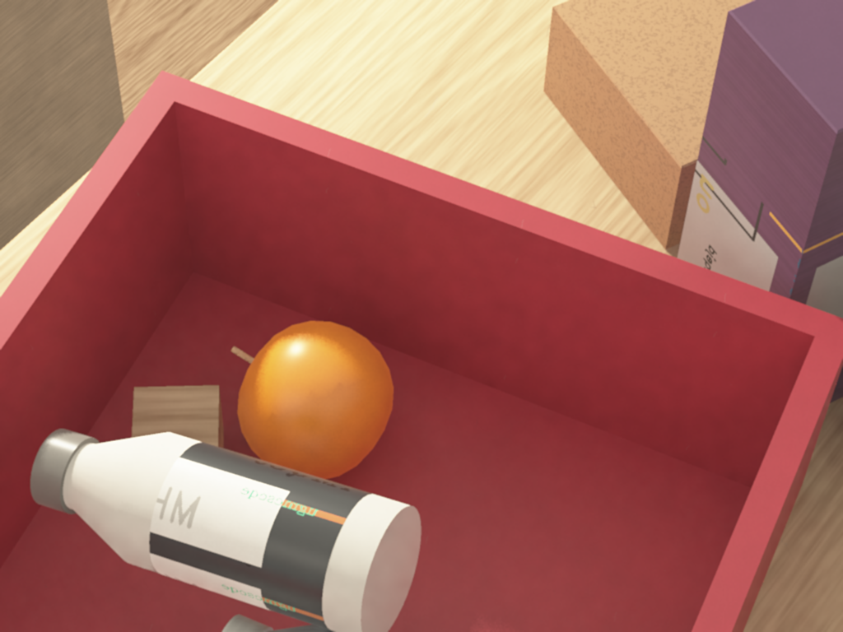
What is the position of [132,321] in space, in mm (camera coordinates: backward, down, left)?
(-891, 2, 124)

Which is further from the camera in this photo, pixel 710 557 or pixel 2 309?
pixel 710 557

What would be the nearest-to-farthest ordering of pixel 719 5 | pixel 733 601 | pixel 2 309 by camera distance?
pixel 733 601
pixel 2 309
pixel 719 5

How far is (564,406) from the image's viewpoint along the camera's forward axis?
0.895 metres

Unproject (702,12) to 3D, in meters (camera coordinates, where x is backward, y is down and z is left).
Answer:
(-0.963, -0.141, -0.131)

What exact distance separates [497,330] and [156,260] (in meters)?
0.151

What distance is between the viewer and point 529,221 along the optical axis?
2.668 feet

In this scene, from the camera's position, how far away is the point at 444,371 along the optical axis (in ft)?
2.992

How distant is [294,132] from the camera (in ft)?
2.746

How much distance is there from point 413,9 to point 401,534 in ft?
1.258

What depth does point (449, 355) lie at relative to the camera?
35.53 inches

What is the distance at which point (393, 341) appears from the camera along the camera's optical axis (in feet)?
2.997

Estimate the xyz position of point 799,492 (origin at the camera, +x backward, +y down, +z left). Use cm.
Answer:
(-88.4, 7.5, -16.2)

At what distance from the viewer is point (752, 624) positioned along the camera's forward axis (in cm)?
84.7

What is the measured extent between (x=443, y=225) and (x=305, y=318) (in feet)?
0.390

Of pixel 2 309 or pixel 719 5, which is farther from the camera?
pixel 719 5

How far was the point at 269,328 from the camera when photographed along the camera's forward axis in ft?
3.029

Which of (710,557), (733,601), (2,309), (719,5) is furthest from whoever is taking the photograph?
(719,5)

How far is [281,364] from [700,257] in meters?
0.181

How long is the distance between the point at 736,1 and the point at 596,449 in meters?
0.231

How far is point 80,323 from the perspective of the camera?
0.836 m

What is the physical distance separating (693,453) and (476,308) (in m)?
0.112
